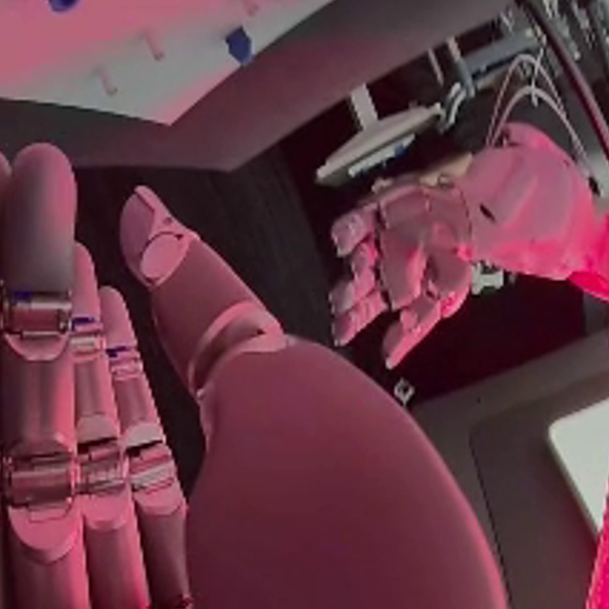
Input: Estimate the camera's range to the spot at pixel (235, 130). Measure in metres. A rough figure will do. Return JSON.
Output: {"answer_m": 0.6}
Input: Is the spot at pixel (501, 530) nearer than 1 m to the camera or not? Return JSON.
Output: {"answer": false}
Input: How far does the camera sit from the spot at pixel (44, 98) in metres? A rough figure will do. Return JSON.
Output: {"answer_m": 0.2}
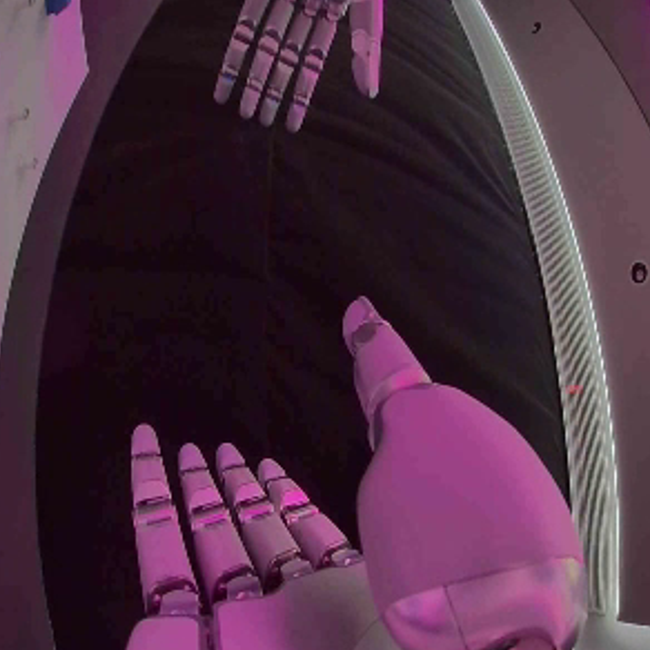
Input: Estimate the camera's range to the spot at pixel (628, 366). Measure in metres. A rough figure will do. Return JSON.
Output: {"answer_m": 0.8}
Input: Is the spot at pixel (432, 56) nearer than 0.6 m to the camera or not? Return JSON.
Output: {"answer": false}
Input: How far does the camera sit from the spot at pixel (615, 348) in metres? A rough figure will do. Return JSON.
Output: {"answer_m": 0.8}
